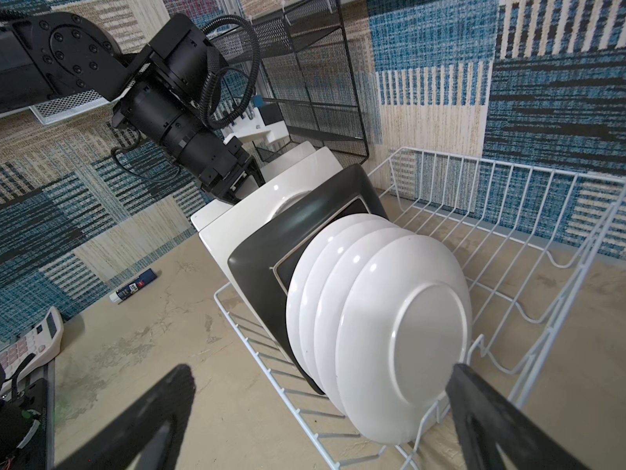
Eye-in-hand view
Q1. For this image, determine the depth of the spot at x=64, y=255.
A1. 65.1 cm from the camera.

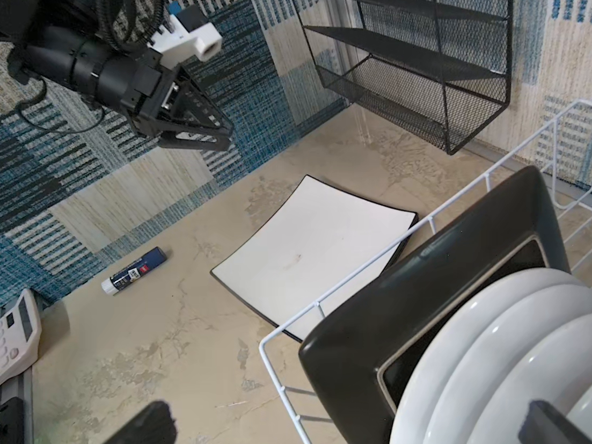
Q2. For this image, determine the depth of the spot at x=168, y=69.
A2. 39.2 cm from the camera.

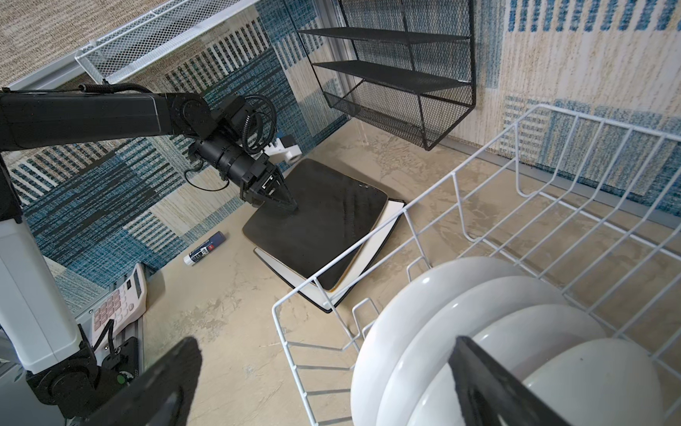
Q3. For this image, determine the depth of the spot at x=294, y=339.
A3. 40.3 cm from the camera.

